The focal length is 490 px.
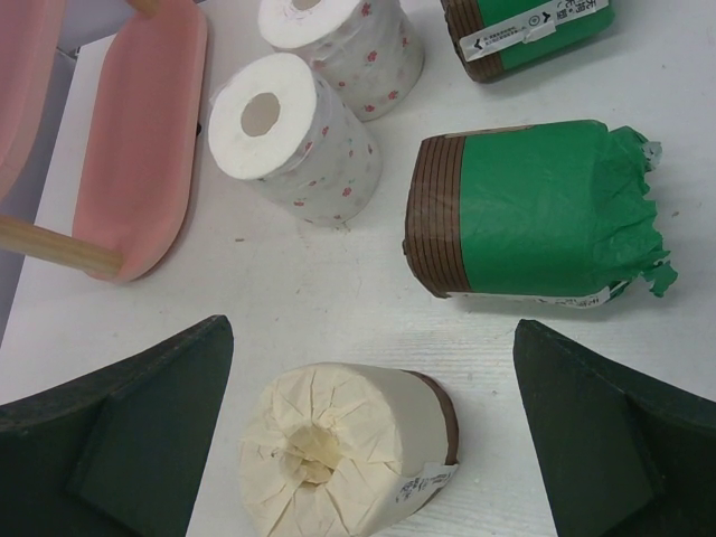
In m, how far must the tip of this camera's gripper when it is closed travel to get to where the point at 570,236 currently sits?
0.17

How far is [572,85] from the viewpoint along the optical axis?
1.281 ft

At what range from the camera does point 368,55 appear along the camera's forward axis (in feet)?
1.34

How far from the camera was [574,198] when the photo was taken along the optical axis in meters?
0.27

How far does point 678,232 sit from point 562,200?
0.396 ft

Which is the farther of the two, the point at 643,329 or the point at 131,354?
the point at 131,354

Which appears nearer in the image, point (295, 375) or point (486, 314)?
point (295, 375)

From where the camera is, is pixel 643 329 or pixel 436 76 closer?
pixel 643 329

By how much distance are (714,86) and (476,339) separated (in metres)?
0.26

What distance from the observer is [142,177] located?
574 mm

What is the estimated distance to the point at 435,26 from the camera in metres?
0.47

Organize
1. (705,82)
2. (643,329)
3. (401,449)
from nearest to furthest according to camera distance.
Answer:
1. (401,449)
2. (643,329)
3. (705,82)

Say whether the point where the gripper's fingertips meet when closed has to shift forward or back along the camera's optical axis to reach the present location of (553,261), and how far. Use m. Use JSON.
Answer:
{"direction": "forward", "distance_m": 0.127}

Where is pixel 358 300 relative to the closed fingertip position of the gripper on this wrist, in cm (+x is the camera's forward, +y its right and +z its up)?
(28.3, -0.3, -1.0)

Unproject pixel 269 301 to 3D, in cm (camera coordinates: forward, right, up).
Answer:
(47.8, -8.6, -3.2)

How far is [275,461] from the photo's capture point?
296 millimetres

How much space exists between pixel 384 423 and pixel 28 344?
1.900 feet

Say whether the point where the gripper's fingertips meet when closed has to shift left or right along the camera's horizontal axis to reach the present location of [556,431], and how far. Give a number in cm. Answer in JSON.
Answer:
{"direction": "right", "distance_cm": 4.2}

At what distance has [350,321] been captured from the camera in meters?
0.43

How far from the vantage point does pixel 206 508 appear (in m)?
0.45

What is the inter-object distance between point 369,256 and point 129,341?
306 millimetres

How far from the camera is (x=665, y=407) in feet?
0.25

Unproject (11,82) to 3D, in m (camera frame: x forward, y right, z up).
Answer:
(0.418, -0.291, 0.157)

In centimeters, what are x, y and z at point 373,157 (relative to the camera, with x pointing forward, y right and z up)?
(44.3, 1.4, 10.1)

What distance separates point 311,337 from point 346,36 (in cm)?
25.5

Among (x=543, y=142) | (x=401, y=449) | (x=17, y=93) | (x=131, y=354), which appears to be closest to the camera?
(x=401, y=449)

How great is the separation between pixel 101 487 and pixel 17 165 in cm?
41.2
